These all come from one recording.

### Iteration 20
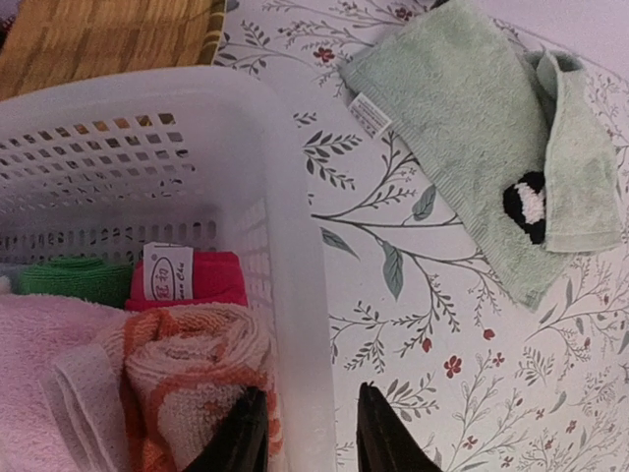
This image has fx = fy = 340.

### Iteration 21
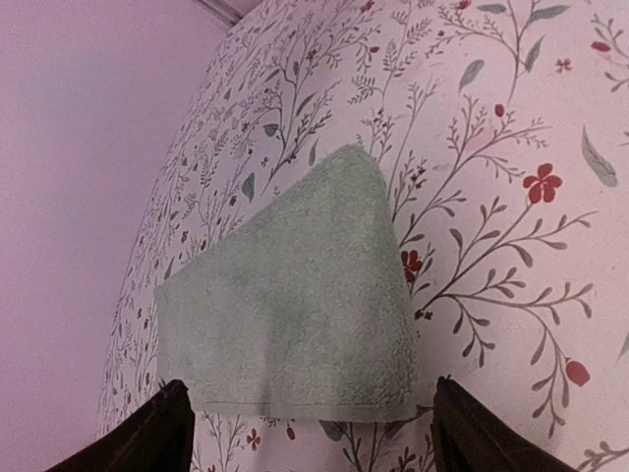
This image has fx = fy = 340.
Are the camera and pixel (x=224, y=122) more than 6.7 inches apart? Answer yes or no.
Yes.

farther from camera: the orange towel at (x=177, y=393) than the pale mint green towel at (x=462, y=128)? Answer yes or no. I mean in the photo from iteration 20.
No.

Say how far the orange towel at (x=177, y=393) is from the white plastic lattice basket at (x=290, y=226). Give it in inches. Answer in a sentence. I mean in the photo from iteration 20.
It's about 2.5 inches.

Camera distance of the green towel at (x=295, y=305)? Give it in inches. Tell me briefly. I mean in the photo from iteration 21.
Maybe 7.0 inches.

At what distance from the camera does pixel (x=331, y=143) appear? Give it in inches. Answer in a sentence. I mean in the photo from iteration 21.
I'd say 9.1 inches.

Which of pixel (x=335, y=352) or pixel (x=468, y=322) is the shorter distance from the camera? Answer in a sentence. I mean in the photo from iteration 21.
That's pixel (x=468, y=322).

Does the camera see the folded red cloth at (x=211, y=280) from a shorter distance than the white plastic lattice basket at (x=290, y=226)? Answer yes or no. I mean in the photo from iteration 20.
No.

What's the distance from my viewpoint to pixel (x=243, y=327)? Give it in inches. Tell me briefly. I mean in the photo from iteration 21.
Roughly 8.0 inches.

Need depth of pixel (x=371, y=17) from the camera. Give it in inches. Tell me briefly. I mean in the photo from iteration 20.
9.5 inches, roughly.

